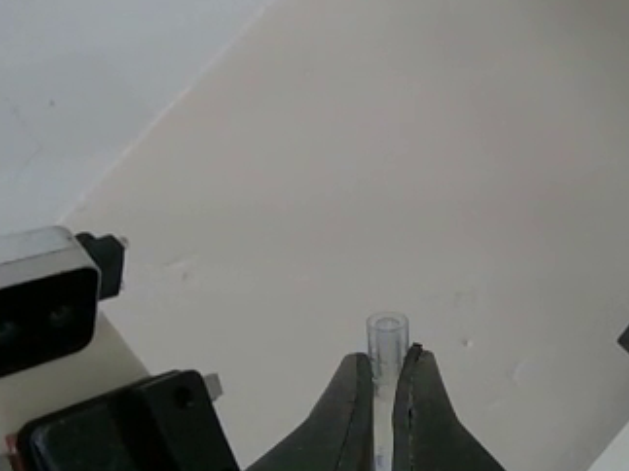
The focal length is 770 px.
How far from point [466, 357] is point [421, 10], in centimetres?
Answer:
36.1
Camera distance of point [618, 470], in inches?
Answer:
27.0
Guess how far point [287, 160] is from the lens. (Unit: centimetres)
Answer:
78.7
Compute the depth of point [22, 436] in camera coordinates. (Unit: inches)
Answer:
9.7
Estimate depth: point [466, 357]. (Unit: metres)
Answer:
0.772
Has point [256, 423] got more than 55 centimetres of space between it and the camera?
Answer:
Yes.
